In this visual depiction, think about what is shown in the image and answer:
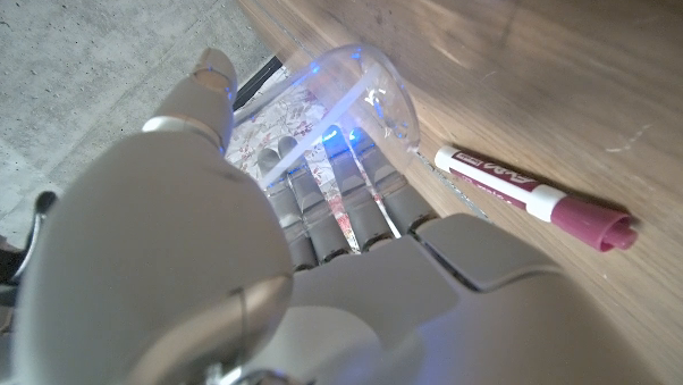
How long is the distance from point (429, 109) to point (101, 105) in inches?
34.16

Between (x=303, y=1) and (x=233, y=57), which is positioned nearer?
(x=303, y=1)

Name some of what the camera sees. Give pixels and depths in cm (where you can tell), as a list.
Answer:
- clear spray bottle (338, 105)
- marker (532, 198): 14.5 cm

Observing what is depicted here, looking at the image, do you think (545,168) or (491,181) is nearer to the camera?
(545,168)

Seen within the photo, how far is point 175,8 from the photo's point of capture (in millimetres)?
629

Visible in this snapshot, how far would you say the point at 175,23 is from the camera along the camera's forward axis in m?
0.646

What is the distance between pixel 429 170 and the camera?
0.997ft

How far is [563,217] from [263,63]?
3.027 feet

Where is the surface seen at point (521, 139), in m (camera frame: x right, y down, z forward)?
(0.098, -0.027, 0.142)

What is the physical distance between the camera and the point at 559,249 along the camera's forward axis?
183mm

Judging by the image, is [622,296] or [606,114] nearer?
[606,114]

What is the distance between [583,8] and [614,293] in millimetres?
169

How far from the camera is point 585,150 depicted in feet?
0.374

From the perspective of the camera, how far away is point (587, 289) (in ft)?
0.620

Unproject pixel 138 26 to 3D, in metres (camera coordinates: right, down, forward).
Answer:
(-0.497, -0.372, 0.608)

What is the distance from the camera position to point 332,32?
0.864 feet

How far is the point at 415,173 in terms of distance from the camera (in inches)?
13.99

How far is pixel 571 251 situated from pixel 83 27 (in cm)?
90.5
